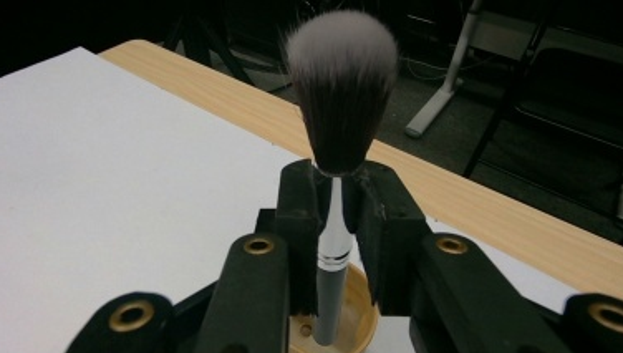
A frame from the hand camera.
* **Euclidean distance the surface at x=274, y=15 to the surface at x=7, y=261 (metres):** 1.532
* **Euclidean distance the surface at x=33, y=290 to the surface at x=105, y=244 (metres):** 0.061
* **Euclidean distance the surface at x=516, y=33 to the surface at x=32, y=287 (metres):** 1.660
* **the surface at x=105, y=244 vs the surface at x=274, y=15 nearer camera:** surface at x=105, y=244
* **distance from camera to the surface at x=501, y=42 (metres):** 1.457
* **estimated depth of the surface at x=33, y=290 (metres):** 0.293
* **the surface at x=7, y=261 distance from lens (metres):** 0.310
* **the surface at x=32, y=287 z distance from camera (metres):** 0.294
